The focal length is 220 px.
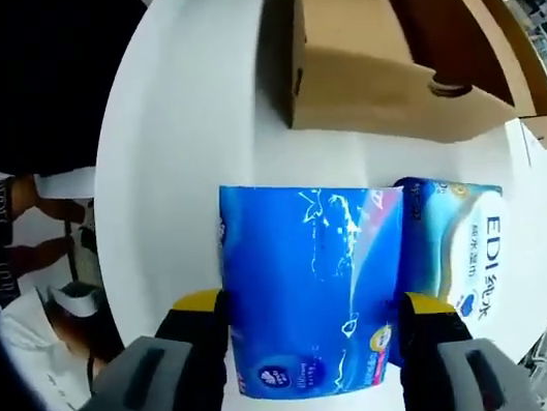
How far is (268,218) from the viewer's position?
0.088 m

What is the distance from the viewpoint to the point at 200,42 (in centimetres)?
16.9

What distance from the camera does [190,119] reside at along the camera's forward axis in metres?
0.165

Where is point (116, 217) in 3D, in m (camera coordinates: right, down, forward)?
(-0.148, 0.013, 0.165)

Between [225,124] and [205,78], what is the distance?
56 mm

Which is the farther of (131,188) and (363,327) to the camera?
(131,188)

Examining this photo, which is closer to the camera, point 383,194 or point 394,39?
point 383,194

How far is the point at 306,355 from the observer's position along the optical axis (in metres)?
0.085

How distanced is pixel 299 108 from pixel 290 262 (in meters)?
0.090

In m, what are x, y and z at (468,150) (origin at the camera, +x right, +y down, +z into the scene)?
(0.206, -0.058, 0.157)

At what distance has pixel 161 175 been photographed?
0.164 metres

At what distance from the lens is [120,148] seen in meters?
0.167

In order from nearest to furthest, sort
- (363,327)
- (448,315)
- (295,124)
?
1. (448,315)
2. (363,327)
3. (295,124)

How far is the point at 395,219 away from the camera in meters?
0.089

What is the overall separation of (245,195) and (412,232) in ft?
0.323

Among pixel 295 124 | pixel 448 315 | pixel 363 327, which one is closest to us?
pixel 448 315

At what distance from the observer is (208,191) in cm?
16.3

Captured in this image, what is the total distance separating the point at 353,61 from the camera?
0.074 meters

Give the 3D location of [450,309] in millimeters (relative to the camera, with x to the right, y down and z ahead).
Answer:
(77, 49, 66)

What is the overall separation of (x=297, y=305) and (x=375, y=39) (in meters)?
0.250

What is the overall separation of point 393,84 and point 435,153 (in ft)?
0.389

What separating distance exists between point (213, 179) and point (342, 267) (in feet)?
0.385
